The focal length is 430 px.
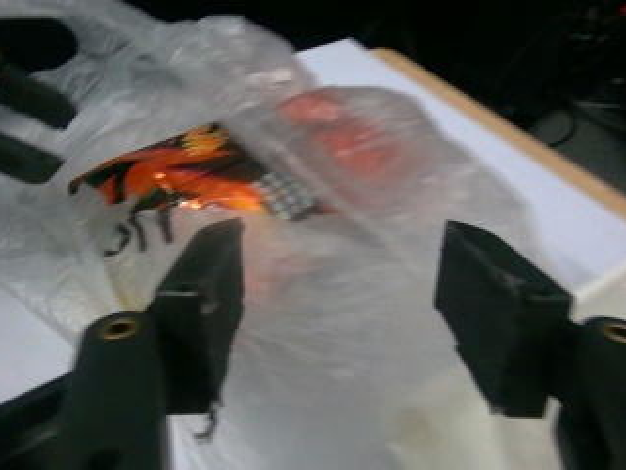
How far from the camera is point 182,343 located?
0.234 ft

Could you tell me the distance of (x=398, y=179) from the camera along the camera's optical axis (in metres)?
0.335

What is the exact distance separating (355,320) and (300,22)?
4.314ft

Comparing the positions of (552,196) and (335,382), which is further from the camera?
(552,196)

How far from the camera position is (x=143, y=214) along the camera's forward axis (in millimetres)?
227

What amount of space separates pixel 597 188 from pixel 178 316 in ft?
1.420

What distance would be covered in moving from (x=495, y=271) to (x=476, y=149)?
0.344 meters

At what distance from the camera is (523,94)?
4.748 feet

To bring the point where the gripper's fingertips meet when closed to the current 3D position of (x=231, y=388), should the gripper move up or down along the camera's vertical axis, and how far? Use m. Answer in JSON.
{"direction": "down", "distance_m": 0.077}

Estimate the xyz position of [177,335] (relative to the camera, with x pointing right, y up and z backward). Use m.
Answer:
(-0.023, -0.017, -0.071)

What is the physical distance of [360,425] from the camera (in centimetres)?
22.3

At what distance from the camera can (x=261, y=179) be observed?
23.2cm

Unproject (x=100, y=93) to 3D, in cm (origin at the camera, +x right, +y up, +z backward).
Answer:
(-19.1, 12.8, -37.5)

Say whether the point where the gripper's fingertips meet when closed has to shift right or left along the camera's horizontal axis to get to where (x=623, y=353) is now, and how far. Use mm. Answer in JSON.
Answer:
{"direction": "right", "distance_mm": 40}

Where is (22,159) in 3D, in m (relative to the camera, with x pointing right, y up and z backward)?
(-0.143, 0.037, -0.203)

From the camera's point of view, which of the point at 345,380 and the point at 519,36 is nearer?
the point at 345,380

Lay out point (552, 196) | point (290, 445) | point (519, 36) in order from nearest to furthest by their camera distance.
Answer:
1. point (290, 445)
2. point (552, 196)
3. point (519, 36)

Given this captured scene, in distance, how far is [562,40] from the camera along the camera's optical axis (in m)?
1.300

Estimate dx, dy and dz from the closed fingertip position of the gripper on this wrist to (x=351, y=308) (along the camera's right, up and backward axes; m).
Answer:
(0.019, -0.039, -0.153)

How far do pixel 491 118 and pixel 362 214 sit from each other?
23.9 centimetres

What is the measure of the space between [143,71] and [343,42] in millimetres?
242

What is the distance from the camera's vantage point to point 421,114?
407mm

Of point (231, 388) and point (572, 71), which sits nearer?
point (231, 388)

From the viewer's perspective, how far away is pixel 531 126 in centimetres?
157.1

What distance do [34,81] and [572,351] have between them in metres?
0.265

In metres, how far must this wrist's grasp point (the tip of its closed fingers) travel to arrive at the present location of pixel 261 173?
0.134

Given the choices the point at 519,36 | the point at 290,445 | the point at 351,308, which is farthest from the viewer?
the point at 519,36
